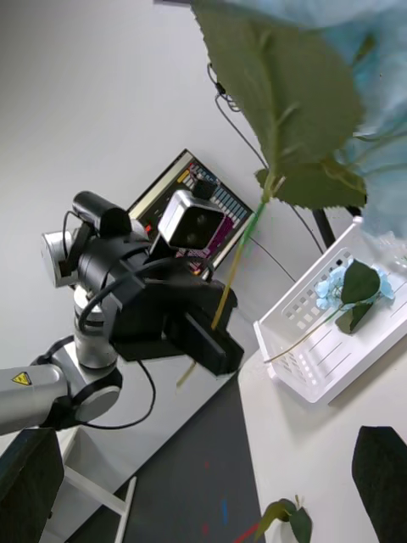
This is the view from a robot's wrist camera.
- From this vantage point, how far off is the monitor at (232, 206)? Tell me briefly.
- It's about 219 cm away.
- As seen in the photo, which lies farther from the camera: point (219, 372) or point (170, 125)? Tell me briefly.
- It would be point (170, 125).
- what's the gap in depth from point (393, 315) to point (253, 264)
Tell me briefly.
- 171 cm.
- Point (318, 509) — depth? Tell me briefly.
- 51 cm or so.
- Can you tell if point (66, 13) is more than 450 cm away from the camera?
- No.
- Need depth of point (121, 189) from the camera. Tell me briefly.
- Roughly 222 cm from the viewpoint.
